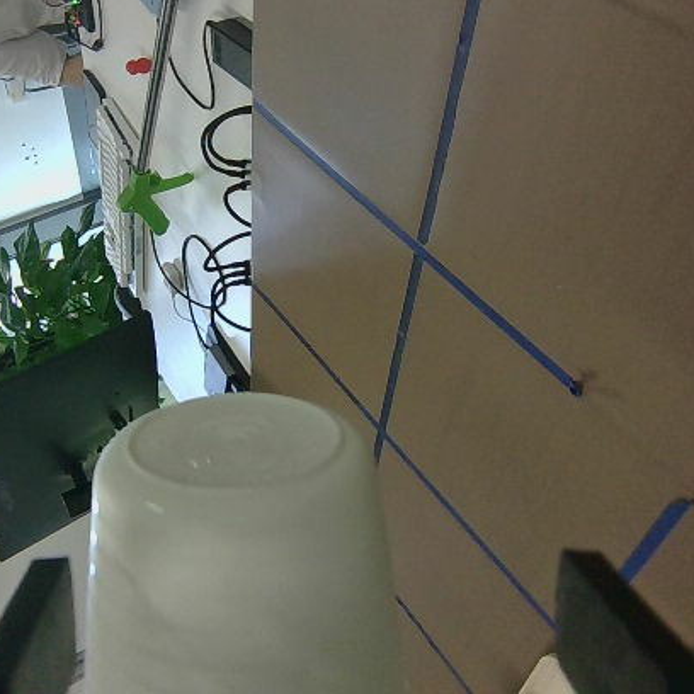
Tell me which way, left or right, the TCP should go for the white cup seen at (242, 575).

left

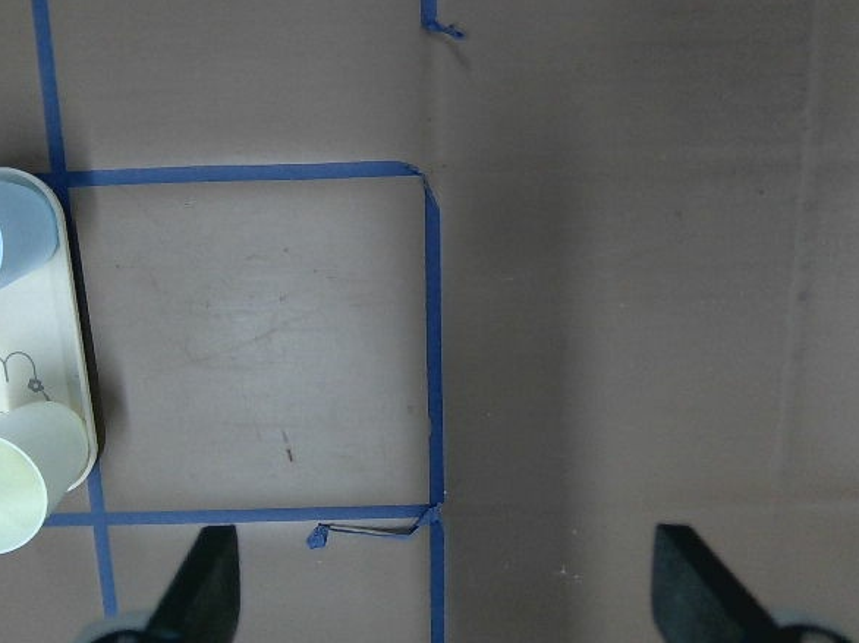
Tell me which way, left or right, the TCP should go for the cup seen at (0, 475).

left

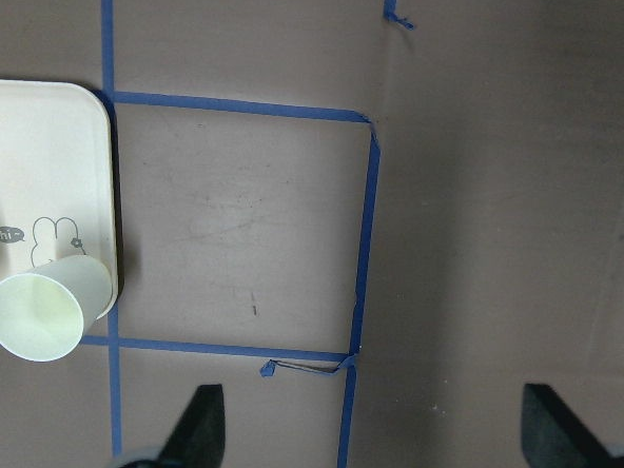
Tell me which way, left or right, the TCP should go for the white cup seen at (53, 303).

left

